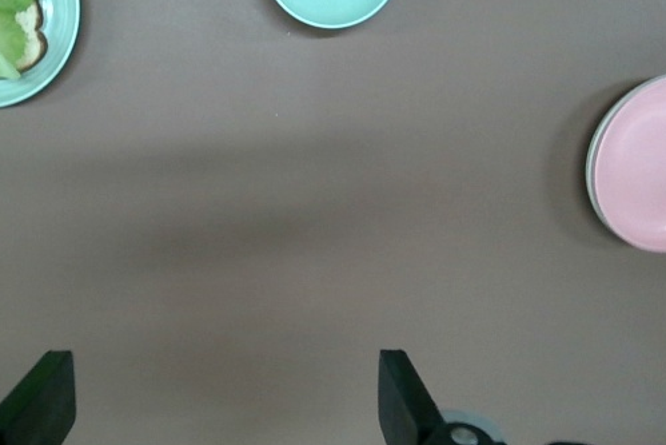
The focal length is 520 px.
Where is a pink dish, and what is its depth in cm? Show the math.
Position in the image: (645, 163)
Opposite edges: (633, 88), (633, 246)
Span in pixels = 246 - 88 = 158 px
Actual span: about 18.1 cm
Distance = focal length * actual span / span in pixels = 520 * 18.1 / 158 = 59.6 cm
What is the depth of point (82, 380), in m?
0.594
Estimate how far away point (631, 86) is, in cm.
57.7
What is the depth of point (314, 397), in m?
0.620
